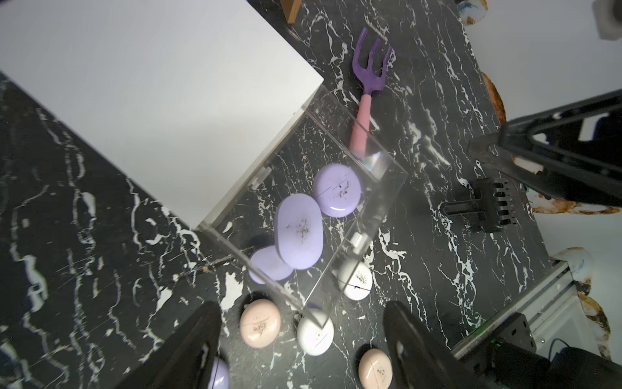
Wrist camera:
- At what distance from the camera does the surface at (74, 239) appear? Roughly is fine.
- Estimated at 23 cm.
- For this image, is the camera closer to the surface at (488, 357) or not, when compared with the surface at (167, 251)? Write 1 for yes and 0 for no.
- 0
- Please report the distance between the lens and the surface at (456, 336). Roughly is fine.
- 37 cm.
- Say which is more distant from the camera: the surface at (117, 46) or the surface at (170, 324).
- That's the surface at (170, 324).
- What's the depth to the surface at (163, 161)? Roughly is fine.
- Roughly 14 cm.
